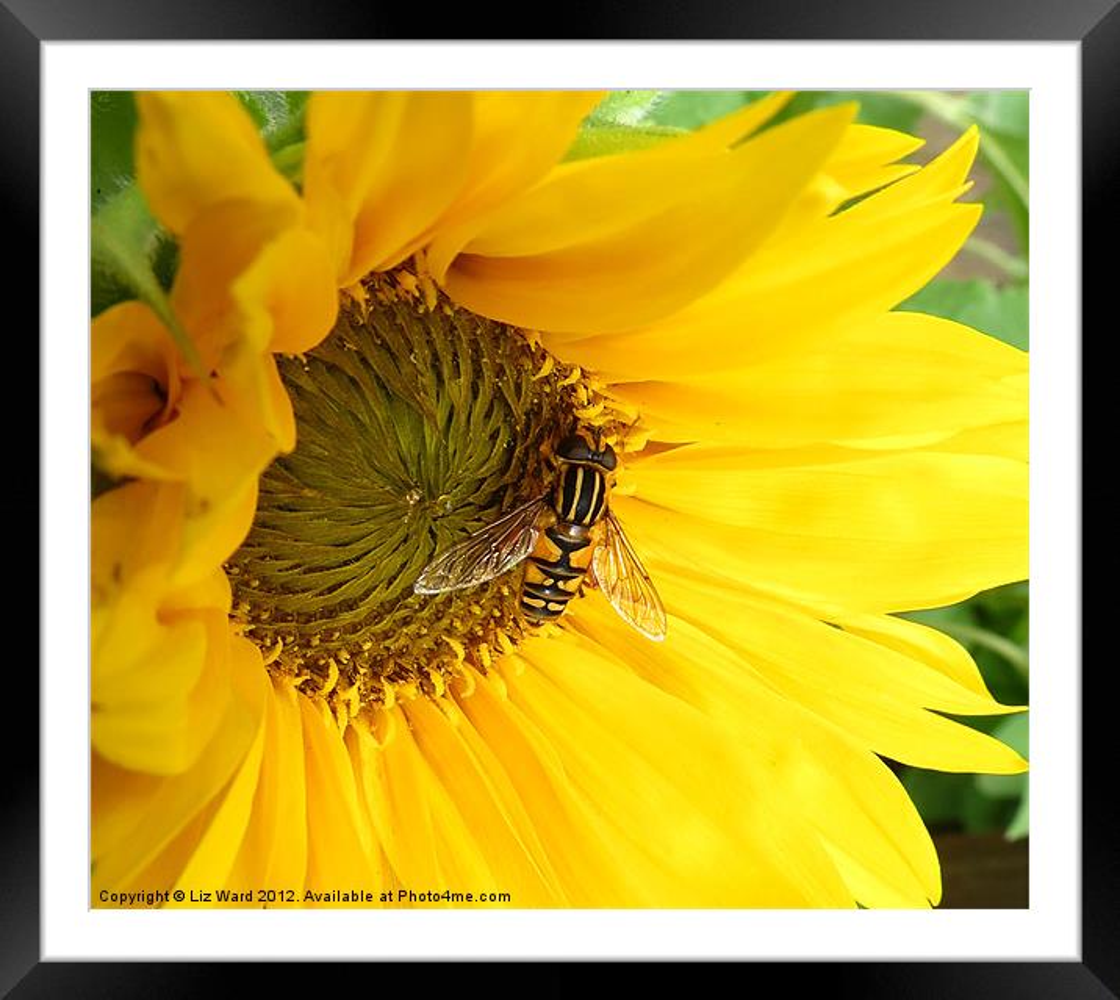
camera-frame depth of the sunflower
roughly 12.2 cm

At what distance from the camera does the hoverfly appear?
roughly 12.7 cm

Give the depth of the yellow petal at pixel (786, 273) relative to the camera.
roughly 10.8 cm

